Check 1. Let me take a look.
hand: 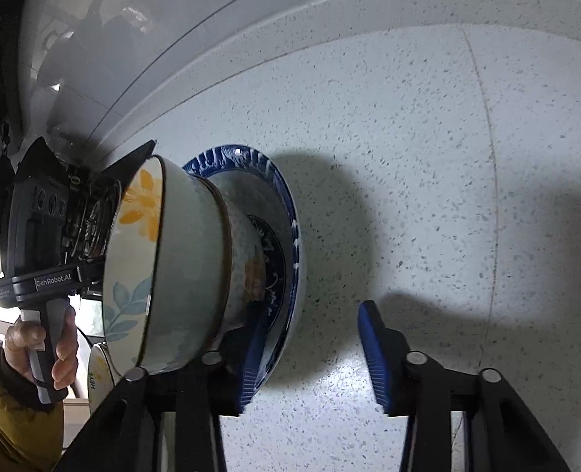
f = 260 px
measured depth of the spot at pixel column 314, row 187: 18.2 cm
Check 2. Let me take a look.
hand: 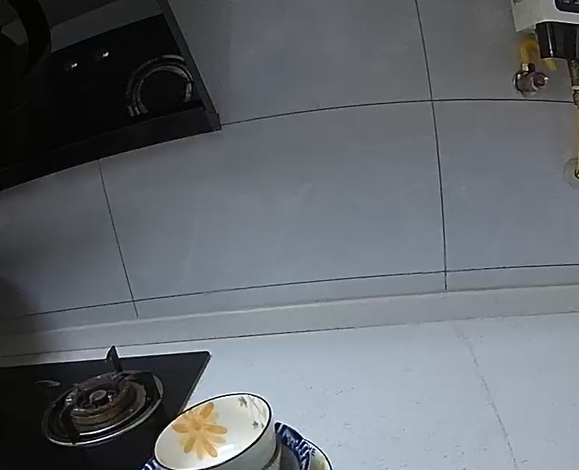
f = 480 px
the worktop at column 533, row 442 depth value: 46.9 cm
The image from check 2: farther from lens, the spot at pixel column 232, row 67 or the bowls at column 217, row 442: The spot at pixel column 232, row 67
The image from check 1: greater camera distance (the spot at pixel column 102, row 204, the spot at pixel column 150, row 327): The spot at pixel column 102, row 204
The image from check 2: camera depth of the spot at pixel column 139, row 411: 64.1 cm
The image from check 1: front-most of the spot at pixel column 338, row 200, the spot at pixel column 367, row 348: The spot at pixel column 367, row 348
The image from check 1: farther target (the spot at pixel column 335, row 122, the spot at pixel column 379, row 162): The spot at pixel column 335, row 122
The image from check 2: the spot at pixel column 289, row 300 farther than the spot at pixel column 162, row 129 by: 12.0 cm
